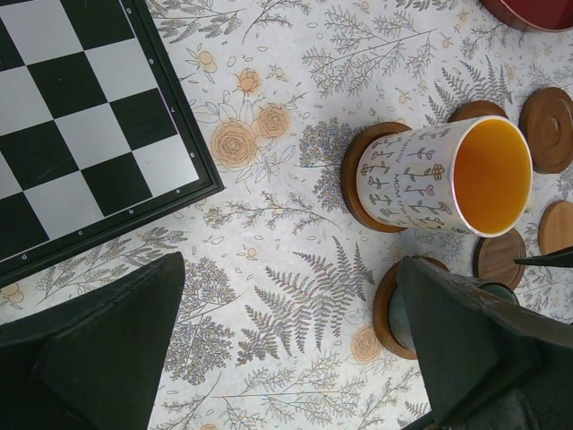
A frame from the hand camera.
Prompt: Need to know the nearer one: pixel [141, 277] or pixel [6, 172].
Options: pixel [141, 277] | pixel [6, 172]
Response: pixel [141, 277]

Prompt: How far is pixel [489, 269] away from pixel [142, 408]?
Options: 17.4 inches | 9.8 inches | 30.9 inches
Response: 17.4 inches

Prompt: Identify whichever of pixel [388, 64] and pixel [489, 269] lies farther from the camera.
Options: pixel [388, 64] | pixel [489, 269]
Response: pixel [489, 269]

